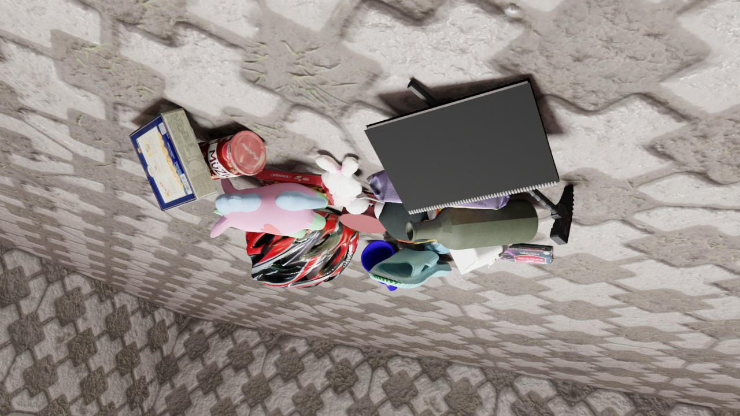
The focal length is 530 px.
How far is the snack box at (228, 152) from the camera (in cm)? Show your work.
Edges: (207, 164), (265, 148)
Real size ≈ 10.0 cm
Size in the image = √((265 − 207)² + (164 − 148)²) = 60 px
Depth = focal length × real size / size in the image = 530 × 10.0 / 60 = 88.3 cm
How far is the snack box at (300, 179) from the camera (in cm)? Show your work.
Edges: (254, 176), (333, 199)
Real size ≈ 15.3 cm
Size in the image = √((333 − 254)² + (199 − 176)²) = 82 px
Depth = focal length × real size / size in the image = 530 × 15.3 / 82 = 98.9 cm
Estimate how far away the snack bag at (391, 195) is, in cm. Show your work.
Edges: (366, 180), (502, 207)
Real size ≈ 20.5 cm
Size in the image = √((502 − 366)² + (207 − 180)²) = 139 px
Depth = focal length × real size / size in the image = 530 × 20.5 / 139 = 78.2 cm
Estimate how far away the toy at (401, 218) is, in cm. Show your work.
Edges: (377, 203), (427, 220)
Real size ≈ 9.1 cm
Size in the image = √((427 − 377)² + (220 − 203)²) = 53 px
Depth = focal length × real size / size in the image = 530 × 9.1 / 53 = 91.0 cm
